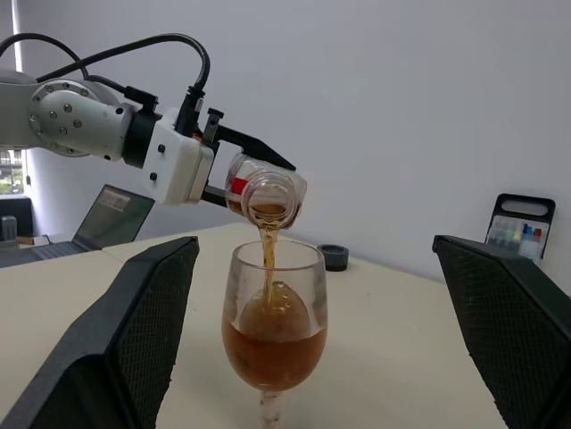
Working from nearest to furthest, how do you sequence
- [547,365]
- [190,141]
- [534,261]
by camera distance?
[547,365], [190,141], [534,261]

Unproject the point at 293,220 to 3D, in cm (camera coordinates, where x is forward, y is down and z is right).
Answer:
(24.3, 0.4, 0.8)

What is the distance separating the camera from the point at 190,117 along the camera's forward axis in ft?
0.736

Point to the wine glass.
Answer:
(272, 329)

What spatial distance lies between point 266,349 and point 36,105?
0.226 metres

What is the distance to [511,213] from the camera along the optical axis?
0.552 m

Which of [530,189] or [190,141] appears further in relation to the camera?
[530,189]

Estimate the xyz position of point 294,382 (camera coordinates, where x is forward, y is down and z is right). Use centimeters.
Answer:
(22.3, 10.7, 0.9)

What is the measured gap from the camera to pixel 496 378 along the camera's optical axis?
7.5 cm

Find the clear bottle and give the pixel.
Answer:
(265, 192)

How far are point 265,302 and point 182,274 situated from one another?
0.431ft

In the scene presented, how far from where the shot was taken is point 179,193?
22.0 cm

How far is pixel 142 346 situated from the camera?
6.6cm

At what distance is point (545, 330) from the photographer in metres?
0.062

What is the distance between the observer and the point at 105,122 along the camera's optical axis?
249 millimetres

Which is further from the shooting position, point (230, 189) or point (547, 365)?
point (230, 189)

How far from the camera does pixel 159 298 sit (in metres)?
0.073
